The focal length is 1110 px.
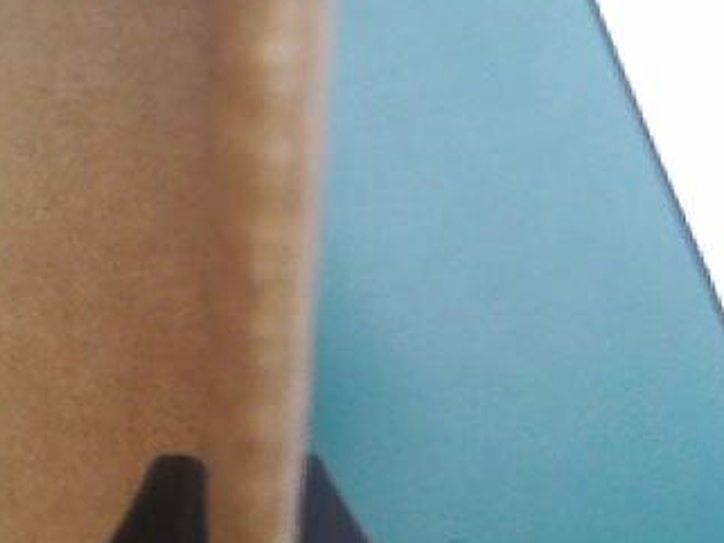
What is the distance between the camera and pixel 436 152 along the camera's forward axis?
27.2 centimetres

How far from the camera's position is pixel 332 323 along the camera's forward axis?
0.875ft

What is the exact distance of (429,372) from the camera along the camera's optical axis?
0.891 ft

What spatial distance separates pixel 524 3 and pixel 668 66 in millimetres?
37

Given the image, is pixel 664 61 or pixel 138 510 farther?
pixel 664 61

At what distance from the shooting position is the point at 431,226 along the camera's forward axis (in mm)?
272

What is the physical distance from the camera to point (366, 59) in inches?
10.53

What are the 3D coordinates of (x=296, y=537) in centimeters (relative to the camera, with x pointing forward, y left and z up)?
(10.0, 0.6, -2.4)

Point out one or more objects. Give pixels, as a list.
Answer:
- box wall (262, 98)

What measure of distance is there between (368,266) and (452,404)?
3.9 cm

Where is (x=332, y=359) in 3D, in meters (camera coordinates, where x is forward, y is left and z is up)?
(0.266, 0.007, -0.021)

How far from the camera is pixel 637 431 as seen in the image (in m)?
0.27

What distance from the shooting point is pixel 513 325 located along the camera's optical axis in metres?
0.27

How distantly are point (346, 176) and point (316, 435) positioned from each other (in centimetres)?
6.2

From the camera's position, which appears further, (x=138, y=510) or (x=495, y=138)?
(x=495, y=138)

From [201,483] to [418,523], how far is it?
16.7 cm

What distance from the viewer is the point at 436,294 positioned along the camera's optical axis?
0.27 m
